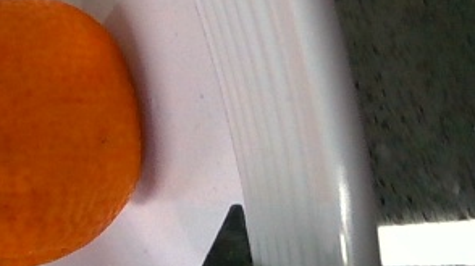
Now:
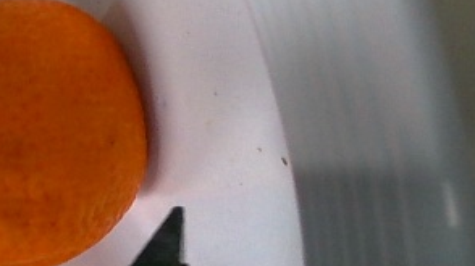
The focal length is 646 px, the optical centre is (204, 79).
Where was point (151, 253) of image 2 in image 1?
on the gripper
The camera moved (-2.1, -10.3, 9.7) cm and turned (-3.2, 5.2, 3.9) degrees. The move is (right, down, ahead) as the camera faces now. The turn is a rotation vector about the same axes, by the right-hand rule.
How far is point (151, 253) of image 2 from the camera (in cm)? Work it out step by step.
Match in image 1: it moves with the camera, so can't triangulate
Depth by eye ~ 8.5 cm
